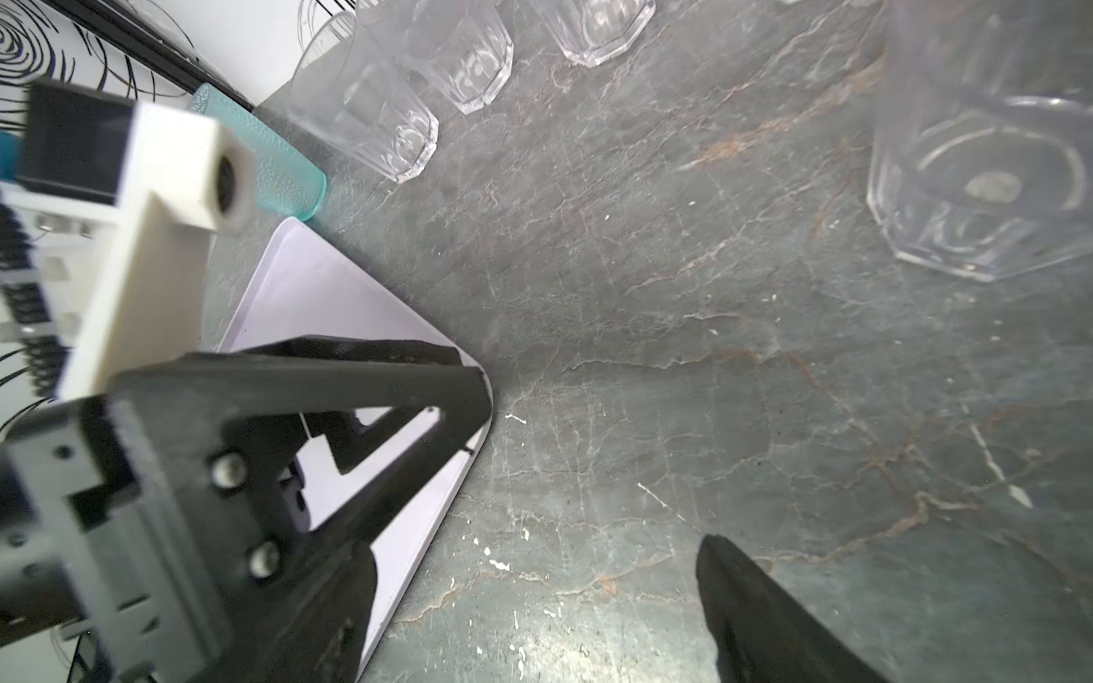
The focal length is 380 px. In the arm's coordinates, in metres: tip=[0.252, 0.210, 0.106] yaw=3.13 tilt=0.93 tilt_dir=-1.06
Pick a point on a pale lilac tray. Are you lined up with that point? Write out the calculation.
Pale lilac tray: pixel (309, 292)
Going straight down, the gripper lands at: (651, 514)
Offset right in the image ≈ -0.324 m
Offset up in the image ≈ 0.176 m
Image right, in the arm's axes = (cos(yaw), sin(yaw)) = (cos(3.13), sin(3.13)) = (-1.000, 0.012)
Image up, in the arm's axes = (-sin(yaw), cos(yaw)) = (-0.012, -1.000)
Move = offset right × image right + offset up × image up = -0.324 × (-1.000, 0.012) + 0.176 × (-0.012, -1.000) = (0.322, -0.180) m
Goal = tip + move = (0.252, 0.210) + (0.322, -0.180) = (0.574, 0.030) m
Length of the move = √(0.322² + (-0.180)²) = 0.369 m
Lined up (within 0.02 m)? 0.369 ≥ 0.02, so no
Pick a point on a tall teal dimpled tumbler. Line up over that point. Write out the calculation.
Tall teal dimpled tumbler: pixel (290, 190)
Going straight down, the gripper lands at: (651, 514)
Offset right in the image ≈ -0.333 m
Offset up in the image ≈ 0.275 m
Image right, in the arm's axes = (cos(yaw), sin(yaw)) = (cos(3.13), sin(3.13)) = (-1.000, 0.012)
Image up, in the arm's axes = (-sin(yaw), cos(yaw)) = (-0.012, -1.000)
Move = offset right × image right + offset up × image up = -0.333 × (-1.000, 0.012) + 0.275 × (-0.012, -1.000) = (0.330, -0.279) m
Goal = tip + move = (0.252, 0.210) + (0.330, -0.279) = (0.582, -0.069) m
Length of the move = √(0.330² + (-0.279)²) = 0.432 m
Lined up to begin with (within 0.02 m)? 0.432 ≥ 0.02, so no
